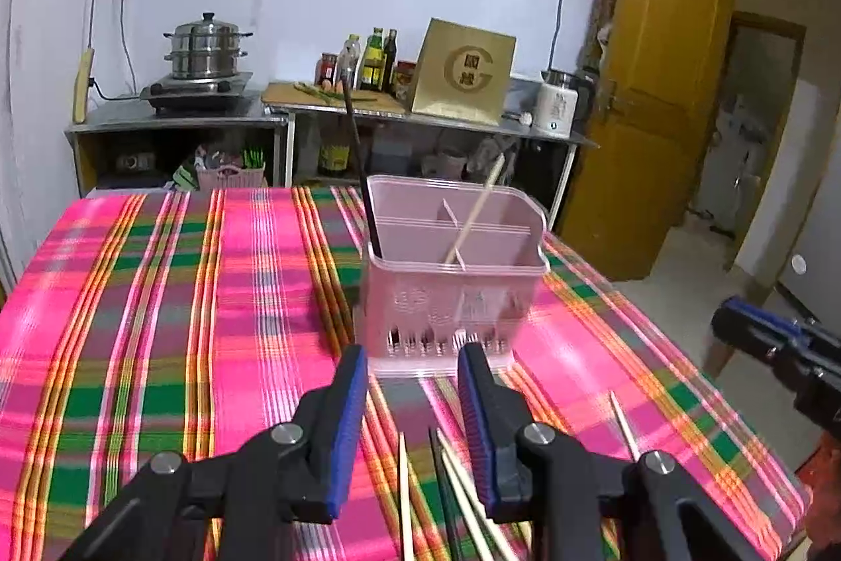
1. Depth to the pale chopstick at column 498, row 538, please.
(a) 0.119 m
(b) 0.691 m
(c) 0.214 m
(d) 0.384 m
(c) 0.214 m
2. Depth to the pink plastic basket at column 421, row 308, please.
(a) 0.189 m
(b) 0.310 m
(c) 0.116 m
(b) 0.310 m
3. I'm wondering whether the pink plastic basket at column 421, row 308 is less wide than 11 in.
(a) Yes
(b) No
(a) Yes
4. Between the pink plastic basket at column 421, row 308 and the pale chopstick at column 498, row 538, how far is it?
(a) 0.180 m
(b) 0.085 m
(a) 0.180 m
